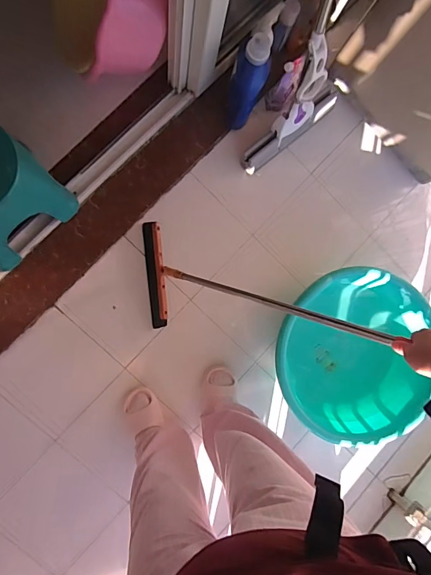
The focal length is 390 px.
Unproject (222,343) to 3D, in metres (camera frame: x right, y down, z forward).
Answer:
(0.026, 0.189, 1.287)

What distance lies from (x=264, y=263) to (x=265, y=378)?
0.39 meters

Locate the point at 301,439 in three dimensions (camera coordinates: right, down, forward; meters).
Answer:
(0.300, 0.530, 1.324)

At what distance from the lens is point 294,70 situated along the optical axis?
45.00 inches

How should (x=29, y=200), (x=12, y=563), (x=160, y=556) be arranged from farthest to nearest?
(x=12, y=563)
(x=29, y=200)
(x=160, y=556)

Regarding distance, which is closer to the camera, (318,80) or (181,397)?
(318,80)

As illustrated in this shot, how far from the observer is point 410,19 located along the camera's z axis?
962mm

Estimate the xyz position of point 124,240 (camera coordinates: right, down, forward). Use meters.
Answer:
(-0.283, -0.146, 1.246)

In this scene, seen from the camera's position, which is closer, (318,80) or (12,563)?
(318,80)

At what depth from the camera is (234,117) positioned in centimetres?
120.3

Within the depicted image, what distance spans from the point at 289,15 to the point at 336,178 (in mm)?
516

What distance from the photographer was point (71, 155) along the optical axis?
1.23 metres

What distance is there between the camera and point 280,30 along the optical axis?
122.1 cm

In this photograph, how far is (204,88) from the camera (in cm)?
126.9

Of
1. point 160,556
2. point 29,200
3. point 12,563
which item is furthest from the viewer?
point 12,563

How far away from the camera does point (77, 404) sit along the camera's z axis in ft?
4.06

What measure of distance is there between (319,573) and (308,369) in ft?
3.36

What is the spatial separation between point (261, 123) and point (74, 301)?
83.3cm

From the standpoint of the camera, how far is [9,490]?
1200 mm

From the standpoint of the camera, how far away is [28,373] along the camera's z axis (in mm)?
1220

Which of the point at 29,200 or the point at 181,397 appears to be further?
the point at 181,397

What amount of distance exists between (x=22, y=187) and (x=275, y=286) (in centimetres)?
79.9

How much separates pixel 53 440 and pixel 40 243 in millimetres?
608
